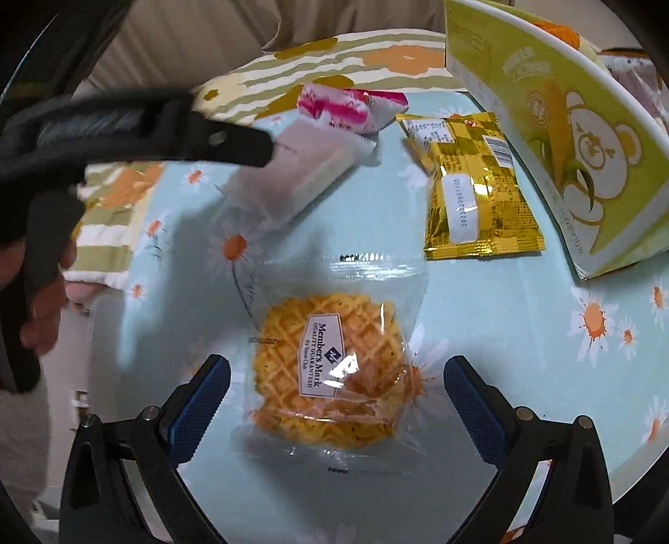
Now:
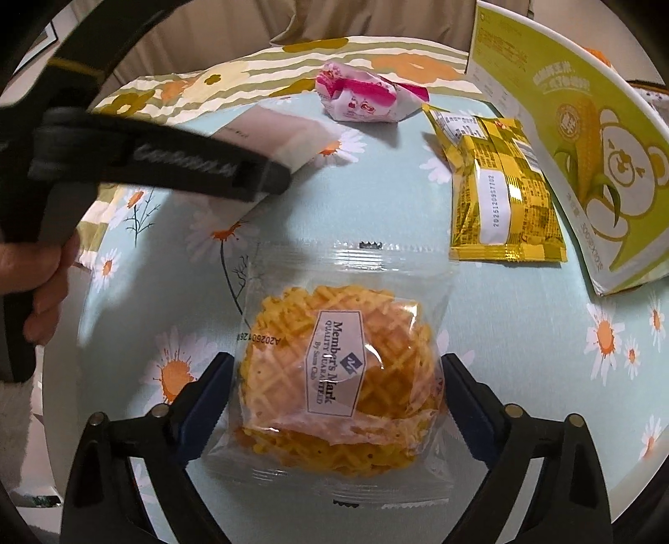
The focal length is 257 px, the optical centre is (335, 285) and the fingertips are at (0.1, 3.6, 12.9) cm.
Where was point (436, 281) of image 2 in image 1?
[409, 282]
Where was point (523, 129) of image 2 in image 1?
[497, 121]
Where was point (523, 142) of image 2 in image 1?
[495, 136]
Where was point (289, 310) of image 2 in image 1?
[287, 316]
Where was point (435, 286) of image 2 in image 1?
[408, 287]
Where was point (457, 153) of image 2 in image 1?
[428, 159]
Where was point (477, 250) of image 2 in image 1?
[449, 249]
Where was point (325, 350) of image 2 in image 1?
[313, 346]
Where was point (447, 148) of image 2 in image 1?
[420, 155]
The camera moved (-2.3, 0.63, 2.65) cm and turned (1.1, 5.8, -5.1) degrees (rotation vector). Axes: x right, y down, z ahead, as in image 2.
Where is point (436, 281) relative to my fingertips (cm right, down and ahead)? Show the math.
In image 1: (409, 282)
Lens distortion: small
Corrected for the turn = (409, 282) rotated by (-1.1, -5.8, 5.1) degrees = (381, 292)
Disparity in x = 381 − 436 = -55 px
Pixels from centre = 381 − 335 = 46 px
Depth = (focal length × move right − pixels from centre × move ahead) ÷ disparity = (257 × (-2.3) − 46 × 2.65) ÷ (-55) = (-591.1 − 121.9) ÷ (-55) = -713 ÷ (-55) = 13.0 cm
Right of the camera ≈ 5.4 cm
Down from the camera ≈ -0.2 cm
From the fingertips = (right, down, depth) − fingertips = (5.4, -0.2, 13.0) − (0.1, 3.6, 12.9) = (5.3, -3.8, 0.1) cm
Is that point where the fingertips would close? no
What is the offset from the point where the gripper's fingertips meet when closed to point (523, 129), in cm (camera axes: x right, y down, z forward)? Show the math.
In image 1: (497, 121)
Lens distortion: too large to triangulate
Depth by eye ≈ 14.9 cm
Right of the camera ≈ 16.6 cm
Down from the camera ≈ -13.8 cm
From the fingertips = (right, down, depth) − fingertips = (16.6, -13.8, 14.9) − (0.1, 3.6, 12.9) = (16.5, -17.4, 2.0) cm
Is that point where the fingertips would close? no
